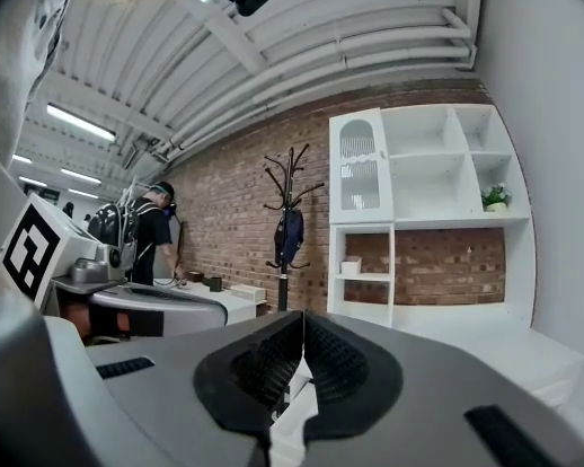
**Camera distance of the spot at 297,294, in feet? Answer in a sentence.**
The photo places the spot at 297,294 at a depth of 4 feet.

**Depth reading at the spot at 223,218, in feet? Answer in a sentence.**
The spot at 223,218 appears at a camera distance of 6 feet.

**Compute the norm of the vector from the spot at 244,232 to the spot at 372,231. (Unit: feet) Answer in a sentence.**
Measured point to point, the spot at 244,232 and the spot at 372,231 are 4 feet apart.

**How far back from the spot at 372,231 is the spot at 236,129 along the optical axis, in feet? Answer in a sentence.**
The extra depth of the spot at 236,129 over the spot at 372,231 is 3 feet.

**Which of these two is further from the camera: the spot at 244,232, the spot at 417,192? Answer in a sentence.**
Comparing the spot at 417,192 and the spot at 244,232, the more distant object is the spot at 244,232.

